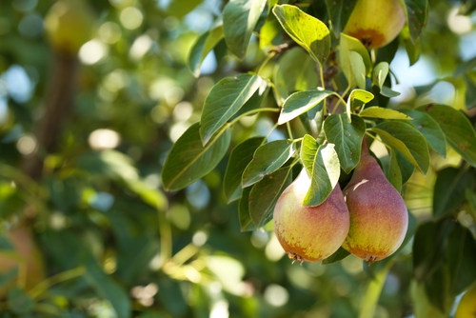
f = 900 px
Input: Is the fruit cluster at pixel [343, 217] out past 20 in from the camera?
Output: Yes
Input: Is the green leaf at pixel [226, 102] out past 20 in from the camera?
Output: Yes
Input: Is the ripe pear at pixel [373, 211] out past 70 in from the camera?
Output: No
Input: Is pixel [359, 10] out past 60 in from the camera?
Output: No
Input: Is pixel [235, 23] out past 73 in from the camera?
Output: No
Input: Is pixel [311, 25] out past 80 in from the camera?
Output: No
